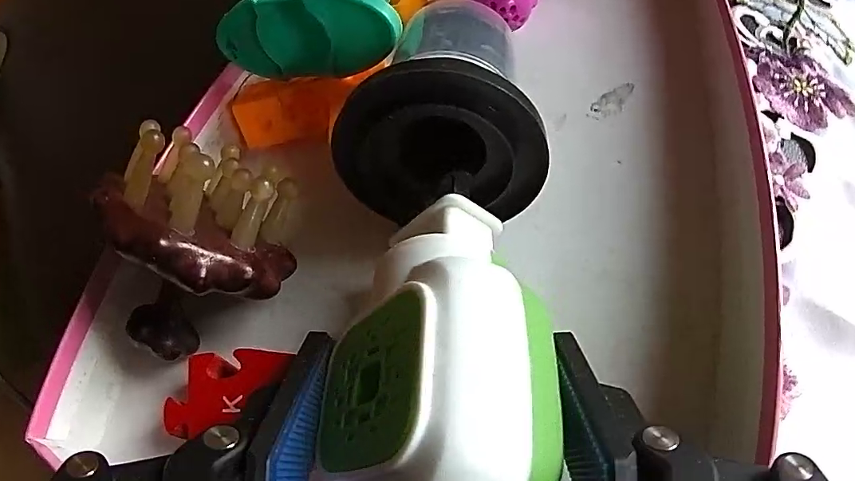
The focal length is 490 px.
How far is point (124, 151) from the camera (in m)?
0.214
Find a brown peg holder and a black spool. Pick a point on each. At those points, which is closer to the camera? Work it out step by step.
Brown peg holder: at (194, 244), depth ≈ 10.8 cm
Black spool: at (438, 140), depth ≈ 13.0 cm
Comparison: 10.8 < 13.0
Answer: brown peg holder
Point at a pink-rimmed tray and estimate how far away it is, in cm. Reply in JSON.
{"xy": [736, 100], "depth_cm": 14.1}
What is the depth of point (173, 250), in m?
0.104
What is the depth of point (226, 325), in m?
0.143
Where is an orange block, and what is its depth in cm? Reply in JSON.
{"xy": [282, 112], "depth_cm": 17.2}
